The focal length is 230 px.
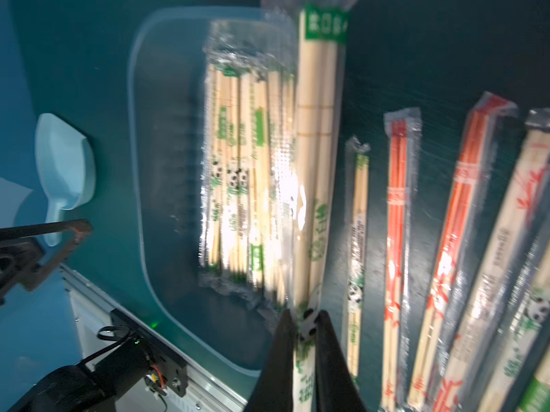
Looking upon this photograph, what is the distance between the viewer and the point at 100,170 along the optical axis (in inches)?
14.77

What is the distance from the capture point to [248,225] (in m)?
0.238

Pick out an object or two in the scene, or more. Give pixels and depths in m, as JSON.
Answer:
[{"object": "pale scoop", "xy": [63, 164], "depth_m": 0.429}]

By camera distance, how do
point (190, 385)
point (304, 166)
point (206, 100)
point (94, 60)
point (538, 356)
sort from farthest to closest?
point (190, 385) > point (94, 60) > point (206, 100) > point (538, 356) > point (304, 166)

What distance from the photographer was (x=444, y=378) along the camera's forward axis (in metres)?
0.175

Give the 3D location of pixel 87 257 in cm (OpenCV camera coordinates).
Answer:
(-36.4, 9.3, 48.9)

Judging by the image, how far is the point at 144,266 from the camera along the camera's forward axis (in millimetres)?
244

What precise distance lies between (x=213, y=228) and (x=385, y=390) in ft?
0.719

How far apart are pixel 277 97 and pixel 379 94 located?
74 millimetres

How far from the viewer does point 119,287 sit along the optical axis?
449mm

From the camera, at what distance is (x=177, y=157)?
0.771 ft

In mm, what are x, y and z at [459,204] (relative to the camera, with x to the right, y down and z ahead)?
(119, -1, 140)

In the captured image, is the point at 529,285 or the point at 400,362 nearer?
the point at 529,285

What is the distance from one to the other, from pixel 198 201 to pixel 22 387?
0.711 metres

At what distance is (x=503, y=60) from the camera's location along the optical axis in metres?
0.114

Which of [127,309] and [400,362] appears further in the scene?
[127,309]

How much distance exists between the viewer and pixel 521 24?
0.350 ft

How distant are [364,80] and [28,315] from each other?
2.598 feet
